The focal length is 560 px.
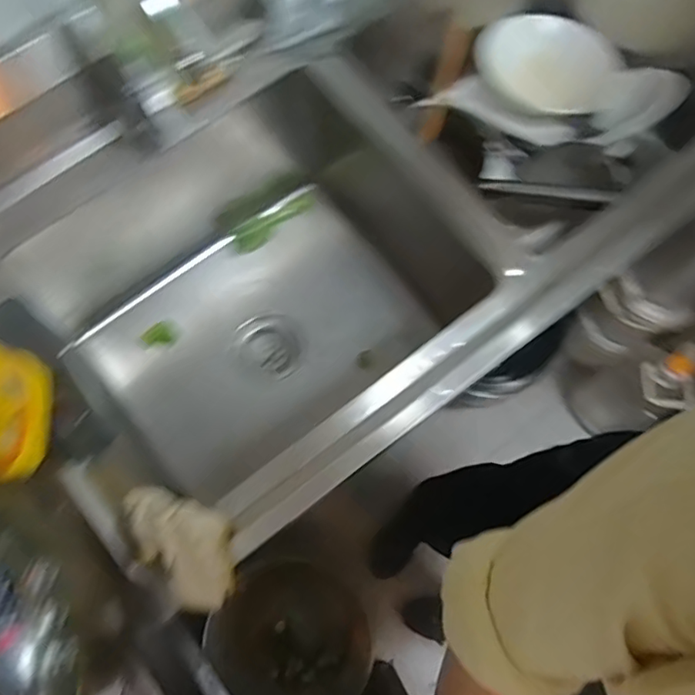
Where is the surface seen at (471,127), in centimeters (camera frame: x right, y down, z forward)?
(19.5, -34.0, 97.9)

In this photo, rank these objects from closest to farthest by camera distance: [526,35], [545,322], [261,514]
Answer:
1. [261,514]
2. [545,322]
3. [526,35]

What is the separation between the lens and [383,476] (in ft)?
4.973

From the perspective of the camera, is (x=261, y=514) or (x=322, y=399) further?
(x=322, y=399)

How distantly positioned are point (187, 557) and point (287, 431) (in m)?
0.355

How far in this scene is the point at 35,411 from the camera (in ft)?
1.891

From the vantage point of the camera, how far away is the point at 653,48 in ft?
3.452

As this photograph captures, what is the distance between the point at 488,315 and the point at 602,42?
0.683 m

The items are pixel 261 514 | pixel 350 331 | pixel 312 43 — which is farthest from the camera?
pixel 350 331

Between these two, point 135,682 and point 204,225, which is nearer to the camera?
point 135,682

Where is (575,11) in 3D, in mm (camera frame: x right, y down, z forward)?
(388, -560, 1087)

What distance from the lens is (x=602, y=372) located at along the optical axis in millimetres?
1361

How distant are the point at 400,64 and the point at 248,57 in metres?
0.396

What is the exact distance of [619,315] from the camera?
119.8 cm

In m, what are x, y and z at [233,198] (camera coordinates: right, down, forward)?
(-0.195, -0.237, 0.994)

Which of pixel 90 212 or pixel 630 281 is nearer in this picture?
pixel 90 212

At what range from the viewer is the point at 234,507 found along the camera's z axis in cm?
62.7

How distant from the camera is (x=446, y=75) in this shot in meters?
1.164

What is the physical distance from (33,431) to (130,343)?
35.9 centimetres

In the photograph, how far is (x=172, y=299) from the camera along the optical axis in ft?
3.158

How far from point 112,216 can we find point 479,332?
58.9 cm

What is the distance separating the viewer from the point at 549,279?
72.1cm

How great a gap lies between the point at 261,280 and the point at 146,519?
495 millimetres
